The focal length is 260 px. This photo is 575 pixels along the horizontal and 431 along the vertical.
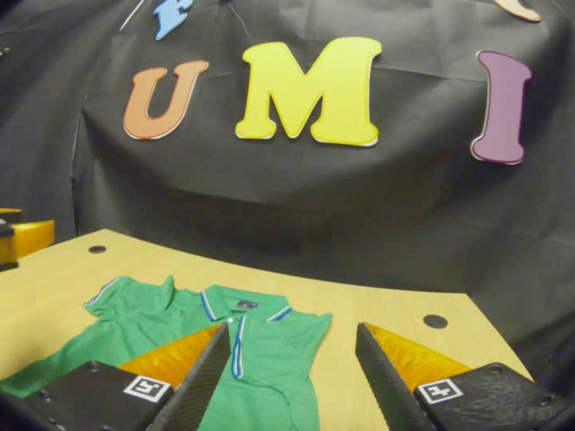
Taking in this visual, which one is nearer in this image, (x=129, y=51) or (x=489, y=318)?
(x=489, y=318)

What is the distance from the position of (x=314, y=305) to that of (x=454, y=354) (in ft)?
1.01

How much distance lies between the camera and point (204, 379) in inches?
3.55

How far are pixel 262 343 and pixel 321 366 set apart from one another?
0.328 feet

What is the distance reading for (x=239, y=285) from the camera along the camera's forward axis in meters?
0.56

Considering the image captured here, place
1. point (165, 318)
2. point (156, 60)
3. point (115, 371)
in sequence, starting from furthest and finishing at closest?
point (156, 60) > point (165, 318) > point (115, 371)

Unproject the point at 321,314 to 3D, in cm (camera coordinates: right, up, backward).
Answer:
(6.4, -21.9, -46.5)

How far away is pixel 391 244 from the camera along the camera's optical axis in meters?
0.57

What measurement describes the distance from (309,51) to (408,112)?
30.3 centimetres

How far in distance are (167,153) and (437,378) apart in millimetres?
791

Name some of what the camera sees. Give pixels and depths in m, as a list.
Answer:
- shirt (270, 393): 0.258 m

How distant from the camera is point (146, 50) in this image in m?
0.67

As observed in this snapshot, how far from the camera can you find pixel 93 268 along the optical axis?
49.7cm

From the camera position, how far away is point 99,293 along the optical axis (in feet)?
1.30

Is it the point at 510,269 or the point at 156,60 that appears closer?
the point at 510,269

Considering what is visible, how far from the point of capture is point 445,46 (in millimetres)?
388

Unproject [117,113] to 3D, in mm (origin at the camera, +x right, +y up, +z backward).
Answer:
(-610, 410, -703)

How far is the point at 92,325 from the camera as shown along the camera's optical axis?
0.31m
